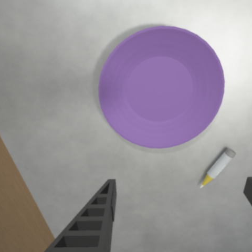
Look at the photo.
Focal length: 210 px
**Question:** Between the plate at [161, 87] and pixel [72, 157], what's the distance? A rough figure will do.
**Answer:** About 20 cm

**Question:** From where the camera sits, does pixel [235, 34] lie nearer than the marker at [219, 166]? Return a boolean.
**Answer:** True

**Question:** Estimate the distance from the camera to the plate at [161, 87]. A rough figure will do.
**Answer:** About 30 cm

